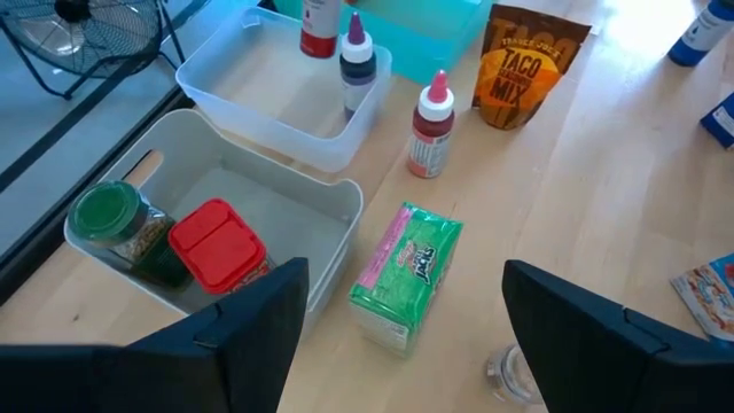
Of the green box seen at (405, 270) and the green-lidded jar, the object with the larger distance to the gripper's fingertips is the green-lidded jar.
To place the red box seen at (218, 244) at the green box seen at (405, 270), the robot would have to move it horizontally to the right in the image.
